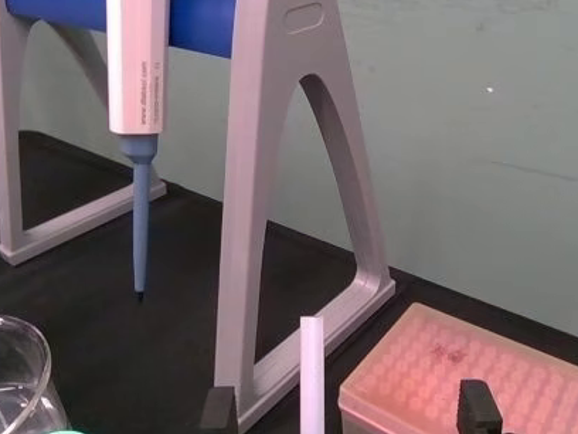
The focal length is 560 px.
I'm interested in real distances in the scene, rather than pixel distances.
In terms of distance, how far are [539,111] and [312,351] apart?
1.726ft

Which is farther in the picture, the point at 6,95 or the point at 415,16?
the point at 415,16

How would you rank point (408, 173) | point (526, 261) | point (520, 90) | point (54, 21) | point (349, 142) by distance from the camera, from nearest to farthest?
point (349, 142), point (54, 21), point (520, 90), point (526, 261), point (408, 173)

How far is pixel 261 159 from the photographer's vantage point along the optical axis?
271mm

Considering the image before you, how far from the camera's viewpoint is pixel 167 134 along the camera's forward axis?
101.2 cm

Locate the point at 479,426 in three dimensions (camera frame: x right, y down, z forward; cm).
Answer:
(5.4, 5.9, 15.5)

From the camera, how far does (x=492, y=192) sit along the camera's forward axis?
67.0 cm

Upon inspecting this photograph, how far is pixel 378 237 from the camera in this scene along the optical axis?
0.388 metres

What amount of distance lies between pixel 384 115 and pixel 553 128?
211mm

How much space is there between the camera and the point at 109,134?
1179mm

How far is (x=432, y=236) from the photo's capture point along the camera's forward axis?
76.0 centimetres

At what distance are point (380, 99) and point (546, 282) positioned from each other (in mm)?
310

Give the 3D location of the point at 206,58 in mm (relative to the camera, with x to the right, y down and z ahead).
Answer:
(-127, -243, 860)

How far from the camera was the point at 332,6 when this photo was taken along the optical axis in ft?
0.900

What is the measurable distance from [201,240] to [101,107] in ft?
2.463

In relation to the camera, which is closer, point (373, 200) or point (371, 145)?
point (373, 200)

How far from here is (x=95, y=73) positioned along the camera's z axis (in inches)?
19.93

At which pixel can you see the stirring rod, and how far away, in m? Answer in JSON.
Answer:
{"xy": [312, 414], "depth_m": 0.154}
